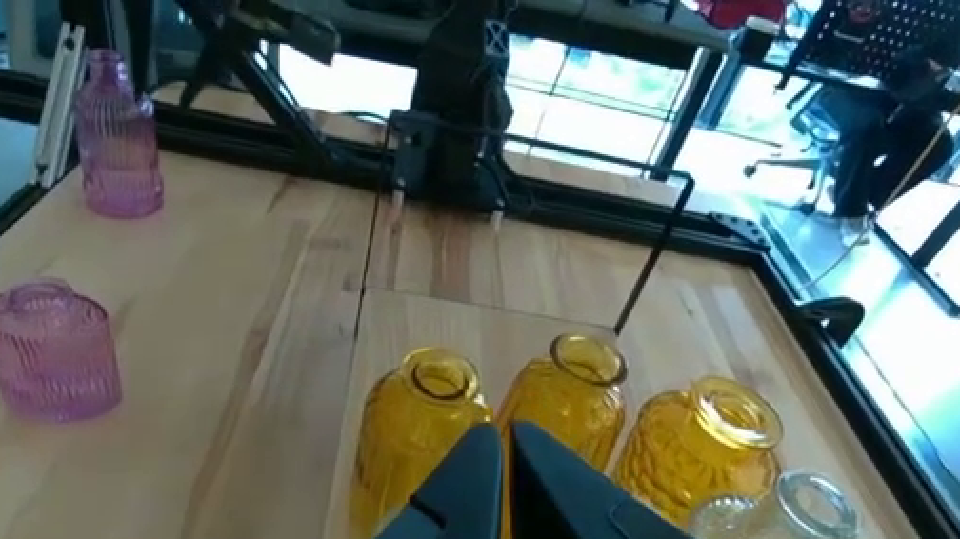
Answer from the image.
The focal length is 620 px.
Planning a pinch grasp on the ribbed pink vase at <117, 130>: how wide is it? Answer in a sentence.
The width across the ribbed pink vase at <117, 130> works out to 6.1 cm.
